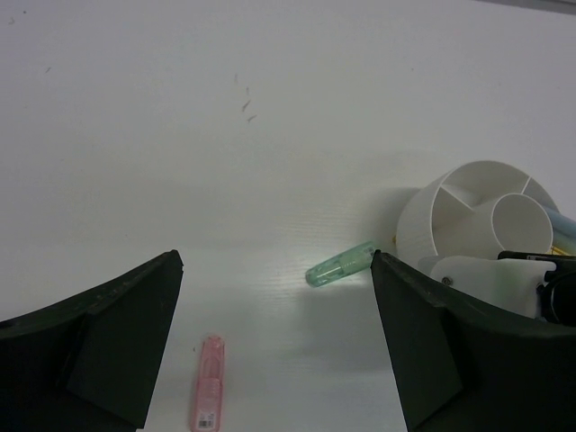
How far does the pink marker at x=209, y=396 sit from the gripper fingertips in metres? Number only.
0.243

Where is the green marker at x=340, y=264 left-right relative to the gripper fingers, and how far in metres? Number only. Count left as positive.
-0.061

how far in front of the tool tip is the green marker at x=340, y=264, along the approach
Give it in metres. Number only.
0.123

